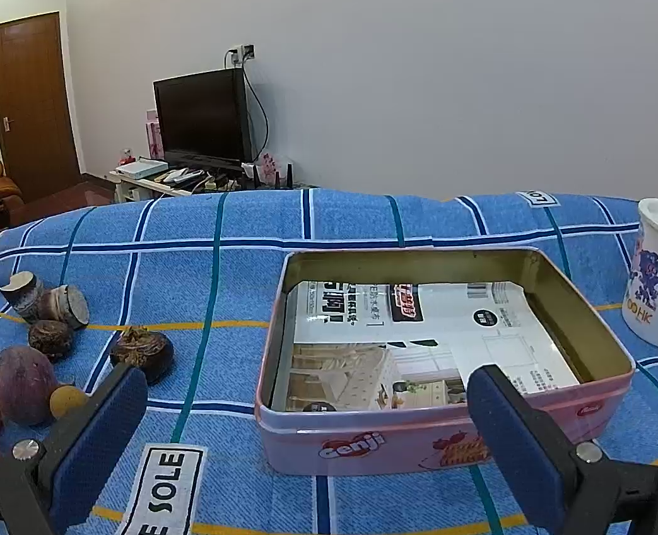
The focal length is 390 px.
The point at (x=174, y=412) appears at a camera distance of 206 millimeters.
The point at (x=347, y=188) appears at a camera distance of 1586 millimeters.
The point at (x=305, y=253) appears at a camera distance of 283 millimeters.
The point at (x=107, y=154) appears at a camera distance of 3064 millimeters.
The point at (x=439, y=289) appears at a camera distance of 303 millimeters.
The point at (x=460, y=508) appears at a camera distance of 151 millimeters.
